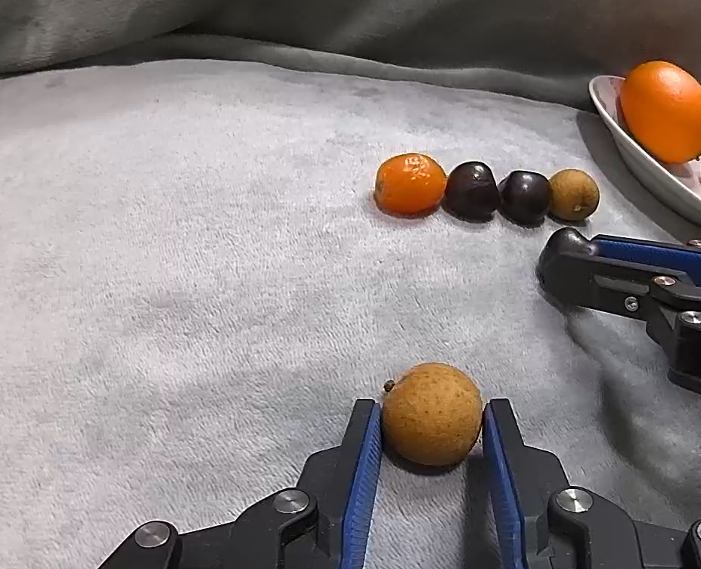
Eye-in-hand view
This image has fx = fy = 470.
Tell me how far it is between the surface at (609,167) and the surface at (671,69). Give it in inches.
Roughly 3.7 inches.
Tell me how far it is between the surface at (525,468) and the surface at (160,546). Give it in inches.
Roughly 2.9 inches.
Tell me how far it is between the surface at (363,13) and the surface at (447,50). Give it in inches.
Roughly 2.4 inches.
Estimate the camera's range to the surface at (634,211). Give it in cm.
22.0 centimeters, roughly.
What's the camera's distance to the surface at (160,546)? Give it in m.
The camera is 0.068 meters from the surface at (160,546).
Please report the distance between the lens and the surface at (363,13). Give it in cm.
Approximately 25.3 centimeters.
